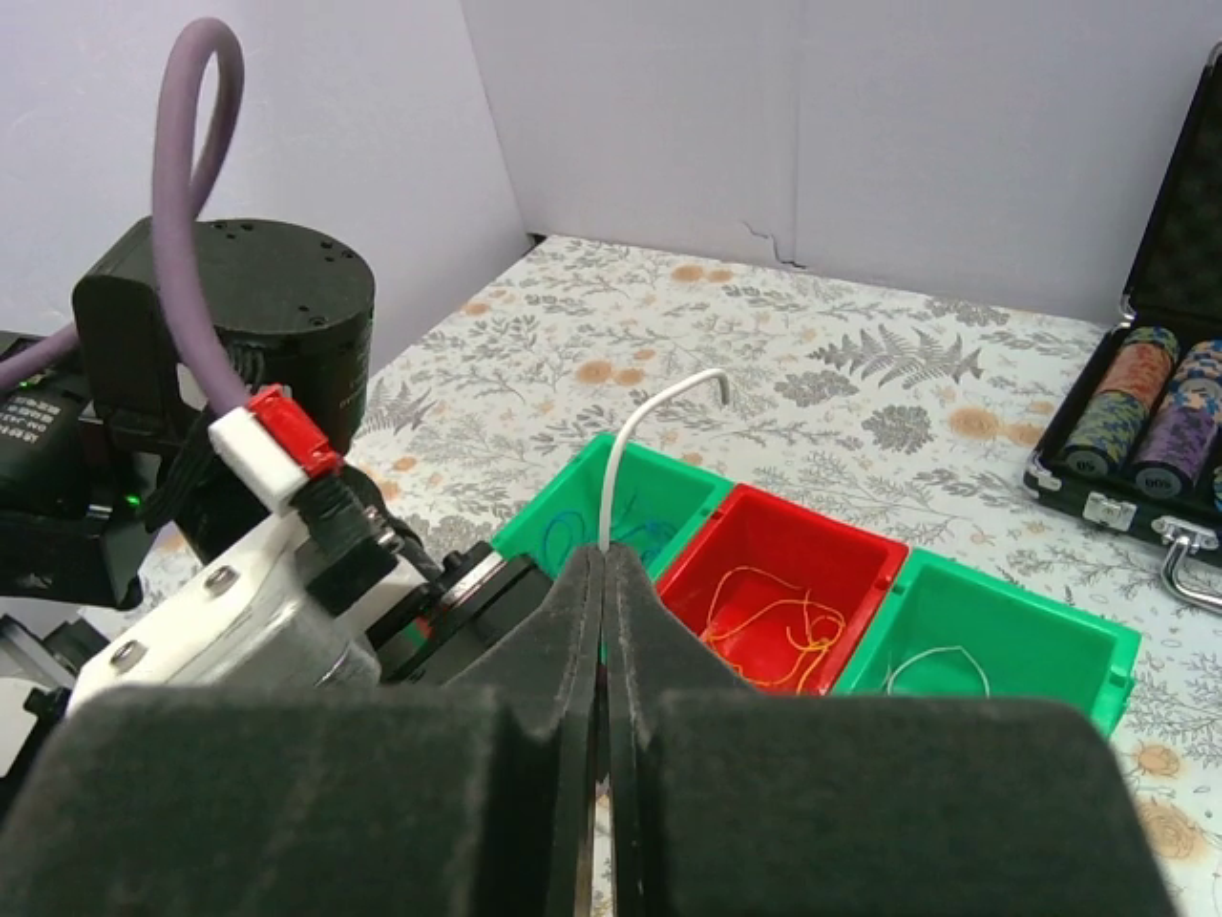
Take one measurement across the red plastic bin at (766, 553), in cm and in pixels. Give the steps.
Actual size ≈ 11.8 cm
Edges: (695, 538), (862, 634)
Size in the image = √((862 - 695)² + (634 - 538)²) = 193 px
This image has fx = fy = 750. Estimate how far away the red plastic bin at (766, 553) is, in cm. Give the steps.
Depth = focal length × actual size / size in the image = 750 × 11.8 / 193 = 45.9 cm
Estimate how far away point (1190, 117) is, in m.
0.547
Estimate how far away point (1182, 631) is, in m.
0.458
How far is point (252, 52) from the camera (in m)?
0.718
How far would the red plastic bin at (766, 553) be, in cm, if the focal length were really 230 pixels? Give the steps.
Depth = focal length × actual size / size in the image = 230 × 11.8 / 193 = 14.1 cm
